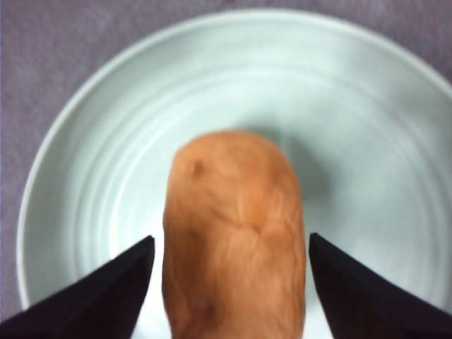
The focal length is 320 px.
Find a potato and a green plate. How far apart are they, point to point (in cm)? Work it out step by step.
Potato: at (232, 234), depth ≈ 9.8 cm
Green plate: at (367, 106), depth ≈ 13.5 cm
Difference across the image ≈ 7.3 cm
Depth difference = 13.5 - 9.8 = 3.7 cm
Distance = sqrt(difference across the image^2 + depth difference^2) = sqrt(7.3^2 + 3.7^2) = 8.2 cm
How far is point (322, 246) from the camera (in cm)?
11.4
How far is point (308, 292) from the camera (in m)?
0.144
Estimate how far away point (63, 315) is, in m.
0.072
